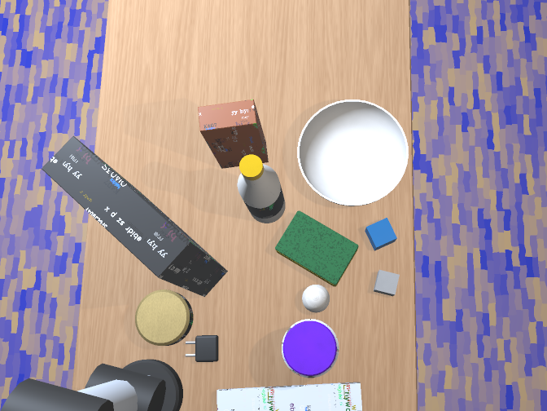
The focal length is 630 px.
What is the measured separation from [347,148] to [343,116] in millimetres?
52

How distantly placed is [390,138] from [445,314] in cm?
95.8

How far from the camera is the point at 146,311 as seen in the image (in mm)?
973

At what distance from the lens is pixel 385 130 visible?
1.017m

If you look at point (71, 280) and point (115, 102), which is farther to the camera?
point (71, 280)

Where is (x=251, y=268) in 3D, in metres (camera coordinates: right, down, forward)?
(-0.034, 0.101, 1.009)

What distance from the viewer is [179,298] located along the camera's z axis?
3.192 ft

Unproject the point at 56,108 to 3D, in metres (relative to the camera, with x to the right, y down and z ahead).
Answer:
(-0.699, -0.314, 2.056)

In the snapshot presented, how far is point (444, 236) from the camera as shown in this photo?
6.120ft

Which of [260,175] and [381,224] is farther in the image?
[381,224]

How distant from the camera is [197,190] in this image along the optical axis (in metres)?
1.045

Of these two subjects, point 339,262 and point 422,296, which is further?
point 422,296

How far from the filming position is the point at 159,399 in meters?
0.864

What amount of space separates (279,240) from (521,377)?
3.702 feet

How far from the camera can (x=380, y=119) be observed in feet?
3.326

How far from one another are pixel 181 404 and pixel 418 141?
4.073 feet

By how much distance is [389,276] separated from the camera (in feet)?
3.143
